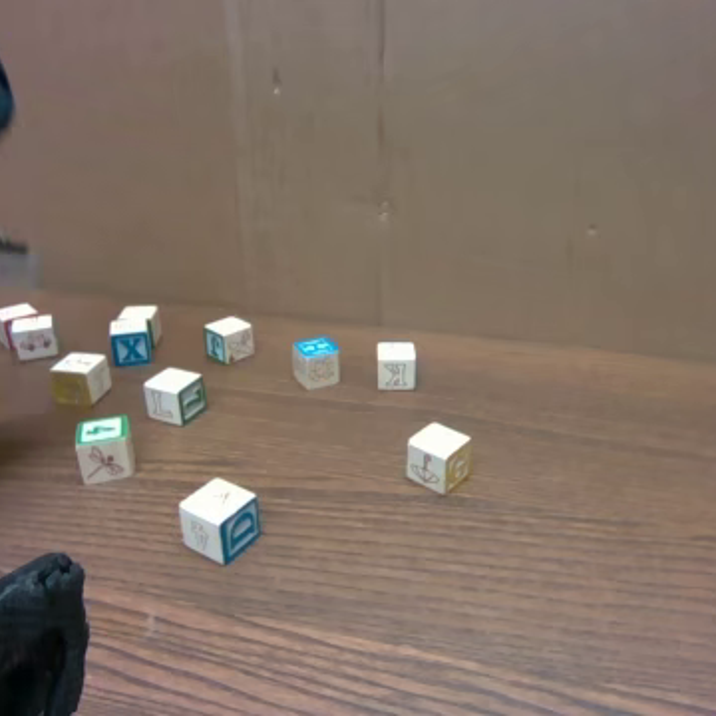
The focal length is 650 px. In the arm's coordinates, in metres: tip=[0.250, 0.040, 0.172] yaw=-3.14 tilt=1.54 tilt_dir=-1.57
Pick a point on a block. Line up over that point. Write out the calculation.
Block: pixel (219, 518)
Going straight down, the gripper lands: below the picture
Offset right in the picture ≈ -0.102 m
Offset up in the picture ≈ 0.197 m
Picture right, in the arm's axes = (cos(yaw), sin(yaw)) = (cos(-3.14), sin(-3.14)) = (-1.000, -0.002)
Picture up, in the arm's axes = (-sin(yaw), cos(yaw)) = (0.002, -1.000)
Move = offset right × picture right + offset up × picture up = -0.102 × (-1.000, -0.002) + 0.197 × (0.002, -1.000) = (0.102, -0.197) m
Goal = tip + move = (0.250, 0.040) + (0.102, -0.197) = (0.352, -0.157) m
Distance to move = √(0.102² + (-0.197)²) = 0.222 m
Lined up to begin with (within 0.02 m)? 0.222 ≥ 0.02, so no
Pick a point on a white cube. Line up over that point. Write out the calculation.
White cube: pixel (176, 388)
Going straight down, the gripper lands: below the picture
Offset right in the picture ≈ -0.172 m
Offset up in the picture ≈ 0.335 m
Picture right, in the arm's axes = (cos(yaw), sin(yaw)) = (cos(-3.14), sin(-3.14)) = (-1.000, -0.002)
Picture up, in the arm's axes = (-sin(yaw), cos(yaw)) = (0.002, -1.000)
Move = offset right × picture right + offset up × picture up = -0.172 × (-1.000, -0.002) + 0.335 × (0.002, -1.000) = (0.173, -0.335) m
Goal = tip + move = (0.250, 0.040) + (0.173, -0.335) = (0.423, -0.295) m
Distance to move = √(0.173² + (-0.335)²) = 0.377 m
Lined up to begin with (within 0.02 m)? 0.377 ≥ 0.02, so no
